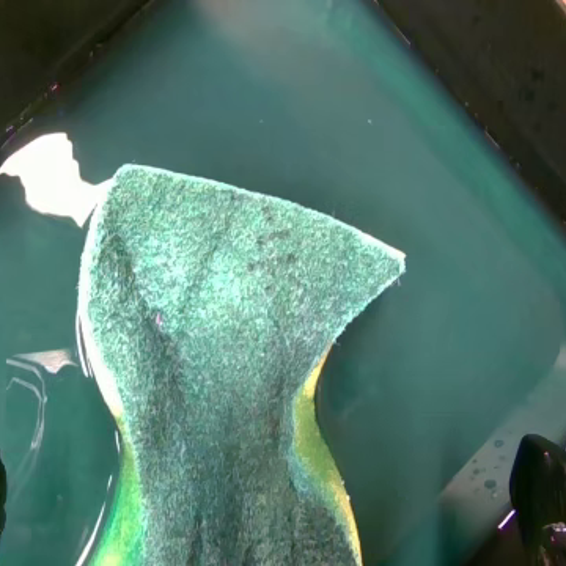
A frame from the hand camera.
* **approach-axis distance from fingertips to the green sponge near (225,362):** 2.0 cm
